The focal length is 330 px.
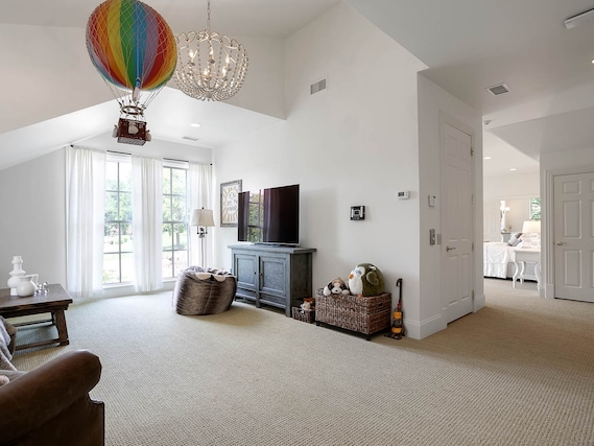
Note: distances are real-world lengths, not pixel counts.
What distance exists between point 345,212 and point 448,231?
120 cm

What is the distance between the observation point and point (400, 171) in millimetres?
3563

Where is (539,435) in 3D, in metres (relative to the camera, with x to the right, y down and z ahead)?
(1.31, 1.15, 1.85)

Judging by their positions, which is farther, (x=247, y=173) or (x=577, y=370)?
(x=247, y=173)

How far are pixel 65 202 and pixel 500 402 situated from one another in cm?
584

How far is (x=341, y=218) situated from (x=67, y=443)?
3.41m

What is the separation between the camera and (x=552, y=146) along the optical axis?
5440 millimetres

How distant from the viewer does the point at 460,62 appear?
3.14 m

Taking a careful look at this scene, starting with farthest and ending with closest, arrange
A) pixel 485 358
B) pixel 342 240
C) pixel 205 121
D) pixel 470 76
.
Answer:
pixel 205 121
pixel 342 240
pixel 470 76
pixel 485 358

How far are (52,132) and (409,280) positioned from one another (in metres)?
4.26

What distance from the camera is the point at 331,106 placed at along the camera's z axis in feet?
14.1

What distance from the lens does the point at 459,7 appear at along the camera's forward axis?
2.31m

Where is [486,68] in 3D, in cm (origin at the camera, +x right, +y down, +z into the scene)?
(181, -148, 324)

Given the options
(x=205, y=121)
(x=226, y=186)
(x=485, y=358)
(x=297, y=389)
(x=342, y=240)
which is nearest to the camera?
(x=297, y=389)

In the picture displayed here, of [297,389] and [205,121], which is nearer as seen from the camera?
[297,389]

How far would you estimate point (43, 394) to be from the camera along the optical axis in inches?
41.4

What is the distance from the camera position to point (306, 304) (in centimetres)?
409

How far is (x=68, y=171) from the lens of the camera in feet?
16.4

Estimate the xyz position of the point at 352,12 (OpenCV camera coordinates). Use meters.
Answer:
(0.67, -2.56, 4.05)

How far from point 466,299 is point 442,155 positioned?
1875 millimetres

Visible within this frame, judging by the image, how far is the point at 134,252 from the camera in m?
5.64

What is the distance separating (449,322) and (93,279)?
519 centimetres

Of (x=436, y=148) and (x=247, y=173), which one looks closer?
(x=436, y=148)
